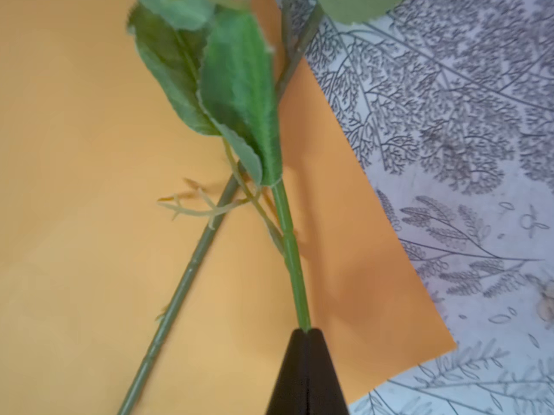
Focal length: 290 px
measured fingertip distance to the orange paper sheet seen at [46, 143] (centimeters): 11.5
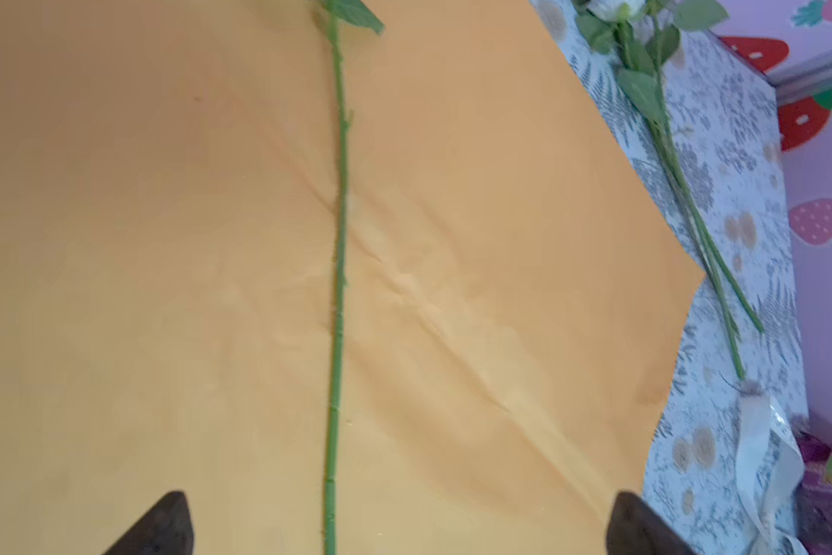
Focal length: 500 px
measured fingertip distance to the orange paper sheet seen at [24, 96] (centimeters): 25.0
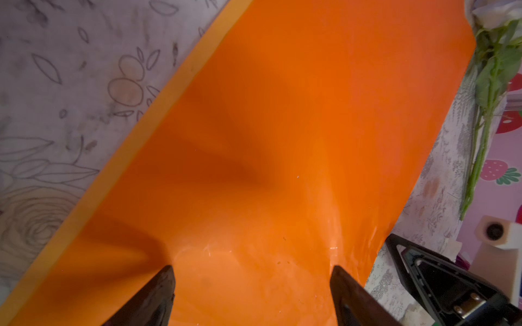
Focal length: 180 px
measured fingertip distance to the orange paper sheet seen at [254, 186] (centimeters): 4.9
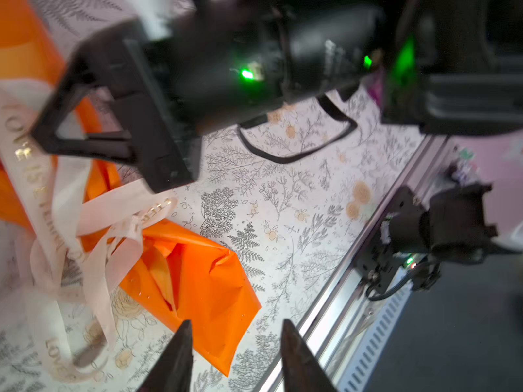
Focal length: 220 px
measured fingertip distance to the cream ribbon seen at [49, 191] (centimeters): 16.7
